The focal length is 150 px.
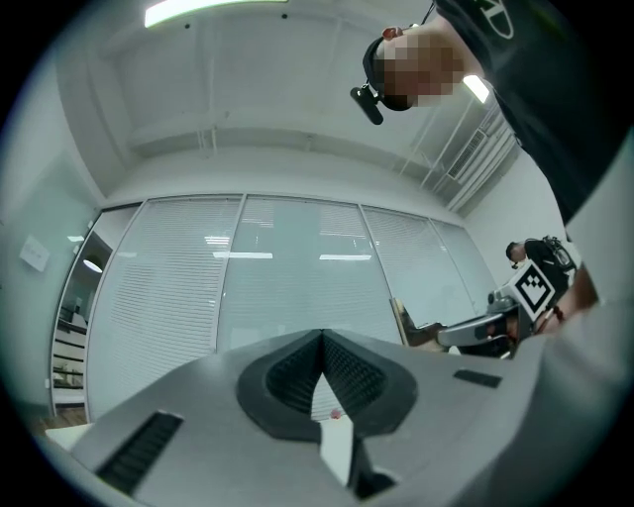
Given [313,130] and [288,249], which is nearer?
[288,249]

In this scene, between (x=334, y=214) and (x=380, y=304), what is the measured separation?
0.856m

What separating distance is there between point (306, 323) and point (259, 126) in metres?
2.383

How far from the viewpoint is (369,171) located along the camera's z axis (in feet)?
6.575

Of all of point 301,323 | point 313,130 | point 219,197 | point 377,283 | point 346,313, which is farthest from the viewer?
point 313,130

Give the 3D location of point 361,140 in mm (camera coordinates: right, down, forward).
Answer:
(627, -1640, 1807)

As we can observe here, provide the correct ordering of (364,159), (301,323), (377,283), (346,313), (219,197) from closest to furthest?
1. (301,323)
2. (346,313)
3. (377,283)
4. (219,197)
5. (364,159)

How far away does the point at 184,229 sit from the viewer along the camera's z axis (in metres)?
0.937

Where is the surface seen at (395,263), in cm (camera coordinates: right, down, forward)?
(66.3, 8.8, 118.1)

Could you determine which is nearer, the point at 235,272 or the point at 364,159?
the point at 235,272

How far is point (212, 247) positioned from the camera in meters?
0.917

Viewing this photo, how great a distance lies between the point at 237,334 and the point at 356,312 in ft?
2.299

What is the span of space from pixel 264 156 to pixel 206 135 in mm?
990

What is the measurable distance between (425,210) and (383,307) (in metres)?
1.697

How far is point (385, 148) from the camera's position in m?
1.880

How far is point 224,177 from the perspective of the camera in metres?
1.349

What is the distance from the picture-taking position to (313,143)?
1.857m

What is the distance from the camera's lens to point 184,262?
0.806m

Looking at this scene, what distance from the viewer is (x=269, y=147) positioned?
73.59 inches

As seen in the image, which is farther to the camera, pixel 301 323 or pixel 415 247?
pixel 415 247

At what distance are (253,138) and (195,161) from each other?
2.817 feet

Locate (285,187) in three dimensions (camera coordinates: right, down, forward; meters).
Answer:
(-0.319, -0.664, 1.413)

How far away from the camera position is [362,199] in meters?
1.562
